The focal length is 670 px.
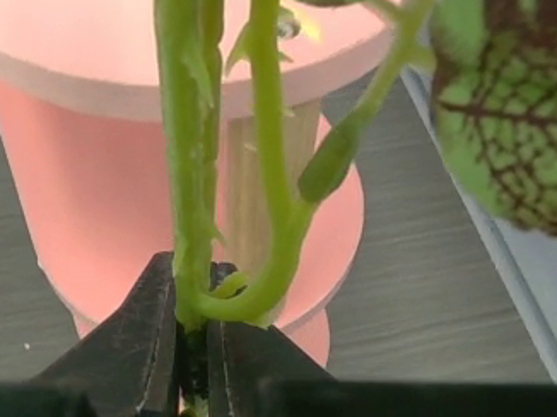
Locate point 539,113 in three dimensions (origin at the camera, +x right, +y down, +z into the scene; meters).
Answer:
(0.029, -0.011, 0.077)

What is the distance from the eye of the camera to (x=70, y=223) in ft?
1.11

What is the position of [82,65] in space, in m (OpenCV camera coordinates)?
(-0.052, -0.038, 0.174)

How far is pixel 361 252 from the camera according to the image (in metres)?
0.58

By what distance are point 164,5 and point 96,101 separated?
0.308 ft

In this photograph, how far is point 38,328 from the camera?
0.51m

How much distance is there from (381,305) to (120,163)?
0.27 metres

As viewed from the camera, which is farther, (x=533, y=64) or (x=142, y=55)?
(x=142, y=55)

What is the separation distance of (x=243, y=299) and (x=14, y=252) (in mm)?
483

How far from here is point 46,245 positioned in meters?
0.33

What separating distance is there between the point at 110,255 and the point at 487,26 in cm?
27.6

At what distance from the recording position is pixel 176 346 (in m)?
0.11

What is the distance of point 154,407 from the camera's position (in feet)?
0.25

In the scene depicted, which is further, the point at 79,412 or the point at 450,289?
the point at 450,289

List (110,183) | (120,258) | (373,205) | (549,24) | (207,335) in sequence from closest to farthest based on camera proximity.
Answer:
1. (549,24)
2. (207,335)
3. (120,258)
4. (110,183)
5. (373,205)

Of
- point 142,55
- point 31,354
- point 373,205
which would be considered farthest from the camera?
point 373,205

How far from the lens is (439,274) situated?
574mm

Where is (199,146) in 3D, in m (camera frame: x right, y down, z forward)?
(-0.013, -0.010, 0.104)

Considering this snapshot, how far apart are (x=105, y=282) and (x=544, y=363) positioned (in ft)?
1.21

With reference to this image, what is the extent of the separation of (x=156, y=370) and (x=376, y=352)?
1.499ft

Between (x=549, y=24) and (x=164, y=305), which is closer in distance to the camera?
(x=549, y=24)

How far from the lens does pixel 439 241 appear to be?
23.35 inches

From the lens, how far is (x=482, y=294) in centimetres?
56.6
